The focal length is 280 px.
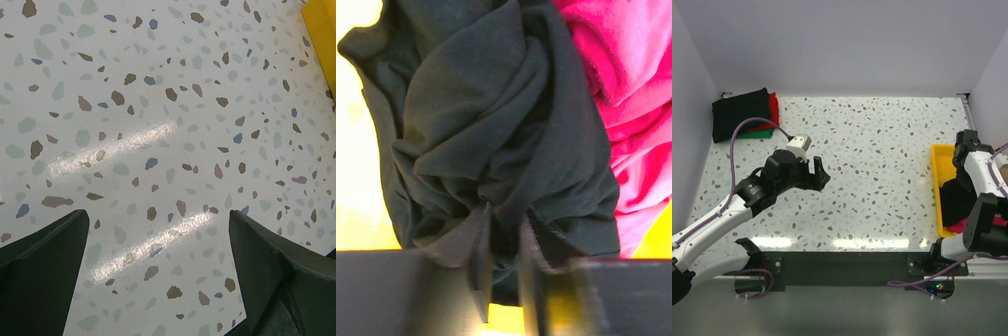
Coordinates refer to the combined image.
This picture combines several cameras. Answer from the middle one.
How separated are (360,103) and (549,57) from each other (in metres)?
0.152

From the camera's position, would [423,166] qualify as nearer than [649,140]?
Yes

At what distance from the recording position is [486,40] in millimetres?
112

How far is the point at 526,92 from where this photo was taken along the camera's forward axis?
0.377 ft

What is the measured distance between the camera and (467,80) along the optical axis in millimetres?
115

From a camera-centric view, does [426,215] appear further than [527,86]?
Yes

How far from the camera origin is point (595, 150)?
12.9 centimetres

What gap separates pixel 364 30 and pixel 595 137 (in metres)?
0.136

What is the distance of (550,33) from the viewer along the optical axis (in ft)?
0.382

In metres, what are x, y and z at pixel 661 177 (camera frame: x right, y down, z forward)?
(0.106, 0.006, 0.182)

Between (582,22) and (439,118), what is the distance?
0.079 meters

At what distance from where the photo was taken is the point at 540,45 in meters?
0.118

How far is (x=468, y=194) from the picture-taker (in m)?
0.133

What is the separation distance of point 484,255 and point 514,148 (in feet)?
0.168

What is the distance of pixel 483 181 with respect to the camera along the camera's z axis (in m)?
0.127

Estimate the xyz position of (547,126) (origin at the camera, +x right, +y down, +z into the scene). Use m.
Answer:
(0.018, -0.017, 0.115)

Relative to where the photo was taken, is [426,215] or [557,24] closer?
[557,24]
